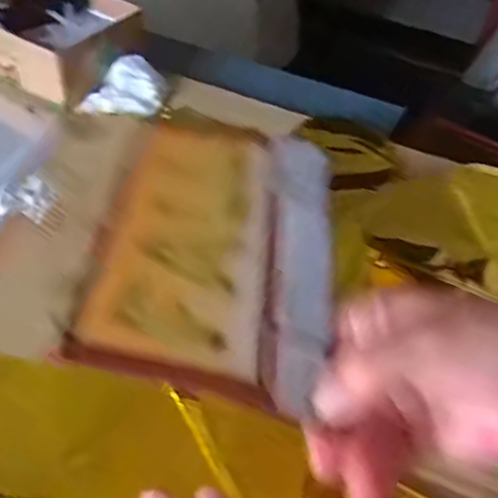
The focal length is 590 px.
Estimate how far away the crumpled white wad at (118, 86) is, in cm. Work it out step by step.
Opposite edges: (80, 104), (163, 103)
True size ≈ 8.6 cm
Size in the image = √((163 - 80)² + (104 - 103)²) = 83 px
Distance from the camera = focal length · true size / size in the image = 590 · 8.6 / 83 = 61.1 cm
